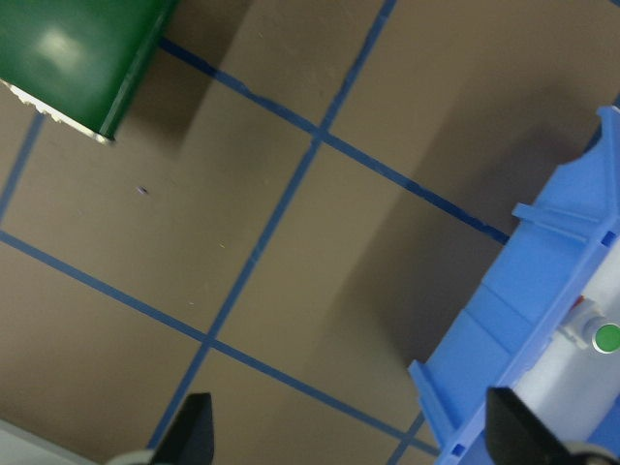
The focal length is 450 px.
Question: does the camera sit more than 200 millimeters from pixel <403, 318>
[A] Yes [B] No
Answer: [A]

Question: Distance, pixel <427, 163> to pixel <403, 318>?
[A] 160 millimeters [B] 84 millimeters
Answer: [A]

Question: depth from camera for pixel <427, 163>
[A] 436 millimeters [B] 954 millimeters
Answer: [A]

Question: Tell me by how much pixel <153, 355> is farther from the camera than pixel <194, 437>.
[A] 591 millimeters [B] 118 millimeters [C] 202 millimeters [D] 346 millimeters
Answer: [D]

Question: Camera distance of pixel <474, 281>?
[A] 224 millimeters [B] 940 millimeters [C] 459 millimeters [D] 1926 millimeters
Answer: [C]

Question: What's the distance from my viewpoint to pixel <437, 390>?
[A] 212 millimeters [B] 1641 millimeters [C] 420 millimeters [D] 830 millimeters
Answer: [C]

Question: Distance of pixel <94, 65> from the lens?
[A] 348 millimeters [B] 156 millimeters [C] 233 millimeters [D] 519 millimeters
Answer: [A]

